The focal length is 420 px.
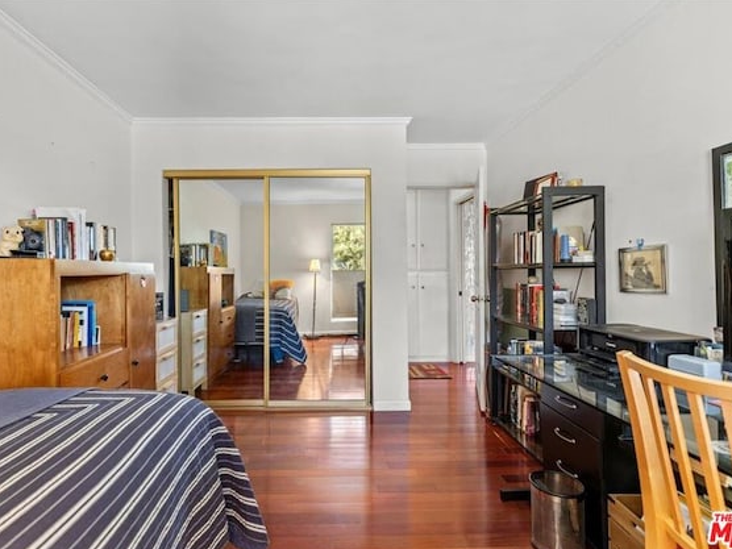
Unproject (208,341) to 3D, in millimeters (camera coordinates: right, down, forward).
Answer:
(-1486, 632, 3916)

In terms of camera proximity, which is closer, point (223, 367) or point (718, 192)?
point (718, 192)

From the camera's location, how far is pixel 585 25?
2375mm

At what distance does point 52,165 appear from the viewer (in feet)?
8.56

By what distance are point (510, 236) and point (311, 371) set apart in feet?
7.43

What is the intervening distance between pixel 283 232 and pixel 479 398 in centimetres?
230

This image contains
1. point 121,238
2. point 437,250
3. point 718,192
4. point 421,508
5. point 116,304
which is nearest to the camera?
point 718,192

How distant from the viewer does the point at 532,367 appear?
2152 mm

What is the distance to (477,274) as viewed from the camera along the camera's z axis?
3852 mm

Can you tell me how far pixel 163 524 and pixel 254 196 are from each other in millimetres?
3043

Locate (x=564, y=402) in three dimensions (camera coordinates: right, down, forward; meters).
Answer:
(0.94, 0.61, 2.04)

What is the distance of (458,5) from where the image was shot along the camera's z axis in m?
2.17

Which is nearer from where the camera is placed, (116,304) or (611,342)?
(611,342)

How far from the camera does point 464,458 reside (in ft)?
9.09

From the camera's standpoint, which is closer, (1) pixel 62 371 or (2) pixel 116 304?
(1) pixel 62 371

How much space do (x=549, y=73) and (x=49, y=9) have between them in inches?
118

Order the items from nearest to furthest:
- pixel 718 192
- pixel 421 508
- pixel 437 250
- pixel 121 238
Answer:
1. pixel 718 192
2. pixel 421 508
3. pixel 121 238
4. pixel 437 250

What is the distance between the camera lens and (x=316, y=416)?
3.59m

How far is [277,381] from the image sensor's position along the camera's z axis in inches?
154

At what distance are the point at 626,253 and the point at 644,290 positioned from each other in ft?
0.81

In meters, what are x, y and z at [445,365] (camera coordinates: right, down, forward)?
(1.01, 1.16, 5.44)

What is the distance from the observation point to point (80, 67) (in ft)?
8.99

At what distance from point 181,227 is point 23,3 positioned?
77.5 inches
